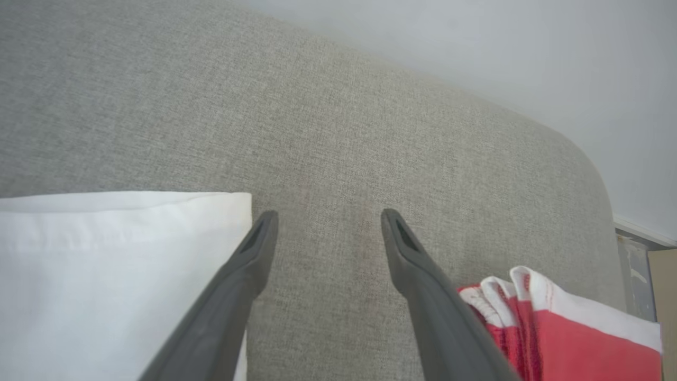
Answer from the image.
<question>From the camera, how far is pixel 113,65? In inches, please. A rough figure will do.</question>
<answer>Maybe 5 in.</answer>
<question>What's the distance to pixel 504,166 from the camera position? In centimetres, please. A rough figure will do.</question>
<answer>It's roughly 19 cm from the lens.</answer>
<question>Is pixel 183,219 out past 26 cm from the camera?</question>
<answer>No</answer>
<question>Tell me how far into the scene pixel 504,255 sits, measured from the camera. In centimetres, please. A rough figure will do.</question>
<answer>Estimated at 17 cm.</answer>
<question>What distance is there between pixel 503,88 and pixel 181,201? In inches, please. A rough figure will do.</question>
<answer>My estimate is 15 in.</answer>
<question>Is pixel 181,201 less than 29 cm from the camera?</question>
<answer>Yes</answer>
